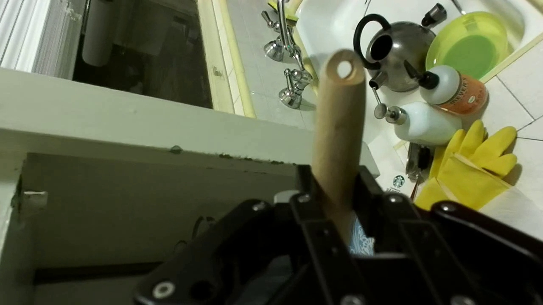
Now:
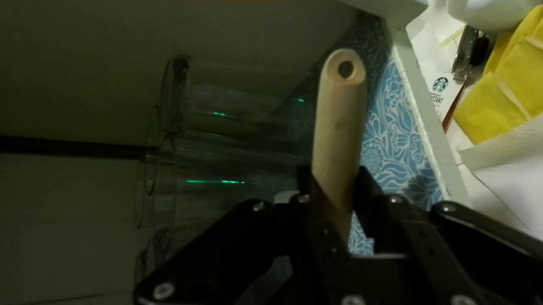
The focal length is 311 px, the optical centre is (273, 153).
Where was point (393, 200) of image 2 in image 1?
on the gripper
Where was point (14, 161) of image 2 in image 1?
[48, 290]
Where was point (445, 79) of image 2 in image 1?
[402, 177]
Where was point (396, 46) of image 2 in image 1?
hidden
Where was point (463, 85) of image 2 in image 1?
[416, 183]
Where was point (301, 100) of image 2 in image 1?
hidden
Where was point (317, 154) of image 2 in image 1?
moved
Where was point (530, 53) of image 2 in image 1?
[459, 165]
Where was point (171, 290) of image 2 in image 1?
on the gripper
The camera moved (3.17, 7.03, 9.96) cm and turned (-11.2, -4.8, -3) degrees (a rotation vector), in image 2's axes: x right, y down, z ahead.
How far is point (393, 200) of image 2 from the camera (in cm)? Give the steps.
Match in image 1: it moves with the camera, so can't triangulate
Depth by eye ≈ 12.6 cm
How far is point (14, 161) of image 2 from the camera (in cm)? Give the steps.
Match in image 1: (48, 290)
Lens distortion: small
Corrected for the turn = (48, 290) rotated by (11.2, 4.8, 3) degrees = (92, 207)
Parallax in x = 92 - 14 = 78 px
Pixels from centre = 92 - 273 = -181 px
Depth = (focal length · move right - pixels from centre · move ahead) / parallax = (311 · 3.17 - (-181) · 9.96) / 78 = (985.87 - (-1802.76)) / 78 = 2788.63 / 78 = 35.8 cm
